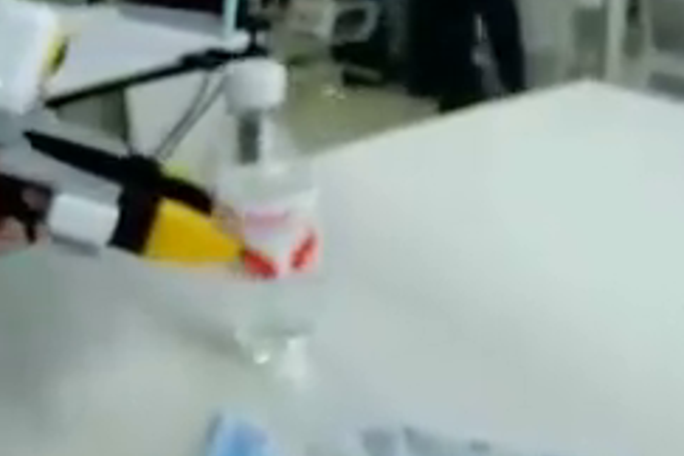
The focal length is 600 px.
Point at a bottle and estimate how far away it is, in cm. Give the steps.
Position in the image: (266, 187)
Edge pixels: (228, 214), (317, 204)
Apparent span = √((317 − 228)² + (214 − 204)²) = 90 px
True span ≈ 4.6 cm
Depth = focal length × true span ÷ apparent span = 600 × 4.6 ÷ 90 = 30.7 cm
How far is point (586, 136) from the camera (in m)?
0.695
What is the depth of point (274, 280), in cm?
31.5
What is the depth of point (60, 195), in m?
0.261
